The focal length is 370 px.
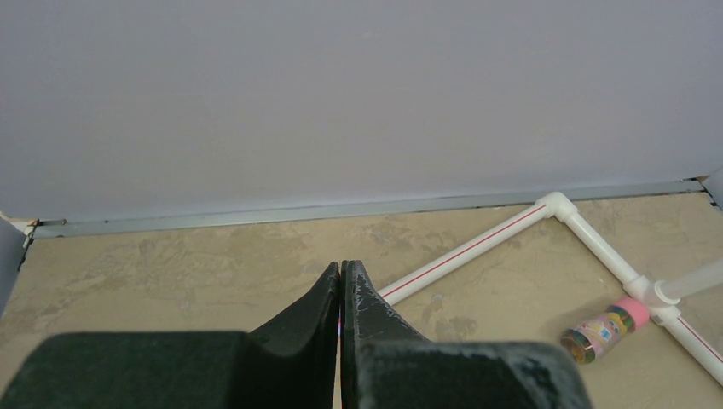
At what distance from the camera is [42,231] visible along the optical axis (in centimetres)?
51.6

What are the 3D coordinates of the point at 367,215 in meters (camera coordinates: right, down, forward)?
(0.000, 0.011, 0.574)

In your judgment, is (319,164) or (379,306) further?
(319,164)

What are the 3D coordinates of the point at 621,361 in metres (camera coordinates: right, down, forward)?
(0.339, 0.204, 0.482)

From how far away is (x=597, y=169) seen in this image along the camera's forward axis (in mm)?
621

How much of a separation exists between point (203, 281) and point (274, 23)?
341 mm

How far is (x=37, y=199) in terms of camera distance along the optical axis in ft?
1.592

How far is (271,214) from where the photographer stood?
55.9 cm

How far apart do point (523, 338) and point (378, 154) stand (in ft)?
1.037

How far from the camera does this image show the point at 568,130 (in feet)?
1.729

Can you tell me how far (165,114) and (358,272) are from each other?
1.236ft

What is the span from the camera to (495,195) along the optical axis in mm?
620

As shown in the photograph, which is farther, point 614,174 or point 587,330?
point 614,174

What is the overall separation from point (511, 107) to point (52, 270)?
64.4 cm

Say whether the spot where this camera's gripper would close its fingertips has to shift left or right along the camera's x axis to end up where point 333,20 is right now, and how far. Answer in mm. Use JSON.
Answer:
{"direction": "left", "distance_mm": 24}

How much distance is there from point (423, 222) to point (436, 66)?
0.248m

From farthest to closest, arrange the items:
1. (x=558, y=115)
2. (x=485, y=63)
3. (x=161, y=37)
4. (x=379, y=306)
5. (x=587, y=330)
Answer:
(x=558, y=115), (x=587, y=330), (x=485, y=63), (x=161, y=37), (x=379, y=306)

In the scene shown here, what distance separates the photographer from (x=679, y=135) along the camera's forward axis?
1.894ft

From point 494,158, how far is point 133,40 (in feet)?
1.544

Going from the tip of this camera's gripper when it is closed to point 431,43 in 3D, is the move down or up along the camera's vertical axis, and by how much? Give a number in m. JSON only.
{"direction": "up", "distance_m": 0.196}

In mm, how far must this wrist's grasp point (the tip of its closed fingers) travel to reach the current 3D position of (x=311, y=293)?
44

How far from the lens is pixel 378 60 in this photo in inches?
15.24

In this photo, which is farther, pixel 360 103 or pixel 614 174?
pixel 614 174

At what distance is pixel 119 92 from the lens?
0.373 metres

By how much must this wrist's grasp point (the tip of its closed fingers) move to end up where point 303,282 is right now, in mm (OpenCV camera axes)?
(-80, 77, 355)

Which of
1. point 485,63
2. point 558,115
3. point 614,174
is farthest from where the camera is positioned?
point 614,174

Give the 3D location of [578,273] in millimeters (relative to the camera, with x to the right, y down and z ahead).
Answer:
(319, 98, 549)
